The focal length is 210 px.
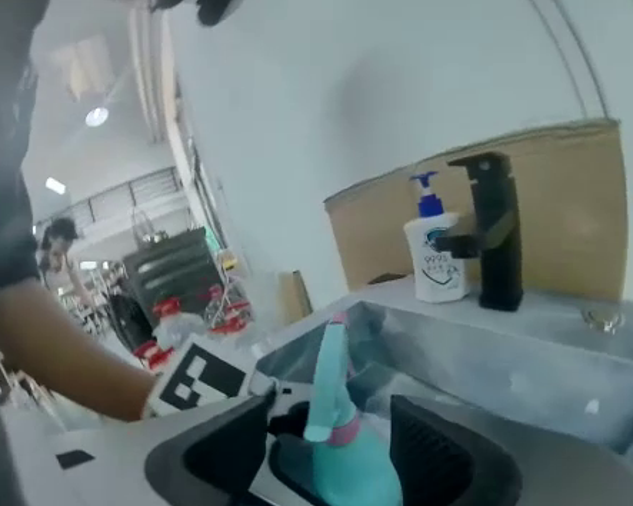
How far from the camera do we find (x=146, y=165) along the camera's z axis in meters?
4.614

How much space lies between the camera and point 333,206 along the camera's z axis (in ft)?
2.086

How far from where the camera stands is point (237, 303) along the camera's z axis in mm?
936

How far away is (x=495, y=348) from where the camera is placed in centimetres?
18.3

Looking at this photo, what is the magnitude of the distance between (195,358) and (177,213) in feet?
19.658

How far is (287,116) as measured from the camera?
27.49 inches

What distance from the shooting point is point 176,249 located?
3.858ft

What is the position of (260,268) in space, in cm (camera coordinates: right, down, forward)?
(-40.8, 10.4, 157.0)

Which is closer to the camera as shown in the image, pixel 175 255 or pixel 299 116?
pixel 299 116

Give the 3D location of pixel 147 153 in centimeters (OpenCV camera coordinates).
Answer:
(-418.1, -261.1, 463.3)

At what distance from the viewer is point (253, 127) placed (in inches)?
36.98

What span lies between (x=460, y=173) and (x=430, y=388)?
0.358 metres

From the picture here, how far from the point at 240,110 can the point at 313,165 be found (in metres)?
0.653

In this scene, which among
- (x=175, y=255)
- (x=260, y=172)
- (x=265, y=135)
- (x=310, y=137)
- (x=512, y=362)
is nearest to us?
(x=512, y=362)

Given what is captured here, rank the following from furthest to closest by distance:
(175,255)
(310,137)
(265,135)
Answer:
1. (175,255)
2. (265,135)
3. (310,137)

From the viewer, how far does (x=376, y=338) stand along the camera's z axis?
376mm

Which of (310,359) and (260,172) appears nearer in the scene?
(310,359)

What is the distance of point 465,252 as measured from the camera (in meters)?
0.138

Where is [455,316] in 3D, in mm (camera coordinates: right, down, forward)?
(177, 76, 236)

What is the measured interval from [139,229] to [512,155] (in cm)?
620.4

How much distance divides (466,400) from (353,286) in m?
0.466

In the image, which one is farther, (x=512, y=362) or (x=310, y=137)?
(x=310, y=137)

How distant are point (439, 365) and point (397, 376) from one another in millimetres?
100
